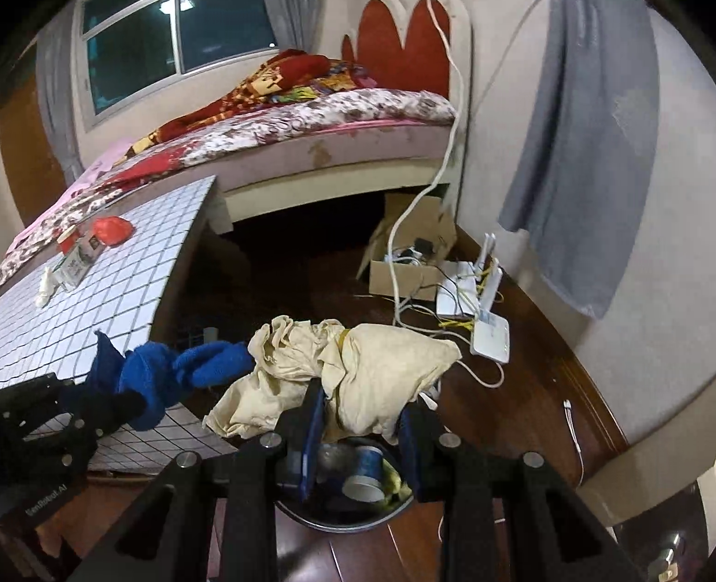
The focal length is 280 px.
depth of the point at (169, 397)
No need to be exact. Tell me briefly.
14 centimetres.

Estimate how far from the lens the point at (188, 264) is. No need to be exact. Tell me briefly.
Somewhere near 33 centimetres.

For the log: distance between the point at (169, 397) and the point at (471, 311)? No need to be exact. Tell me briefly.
It comes to 74 centimetres.

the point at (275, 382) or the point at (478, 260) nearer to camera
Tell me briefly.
Should be the point at (275, 382).

